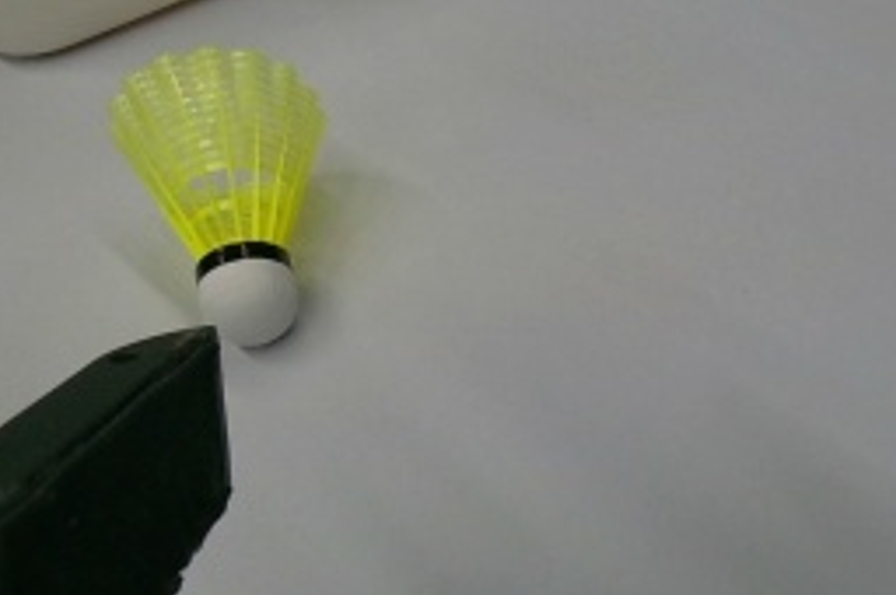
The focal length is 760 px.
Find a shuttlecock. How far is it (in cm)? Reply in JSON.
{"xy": [215, 110], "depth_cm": 22.1}
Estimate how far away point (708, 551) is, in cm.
16.5
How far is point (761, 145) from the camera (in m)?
0.265
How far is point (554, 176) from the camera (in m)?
0.261
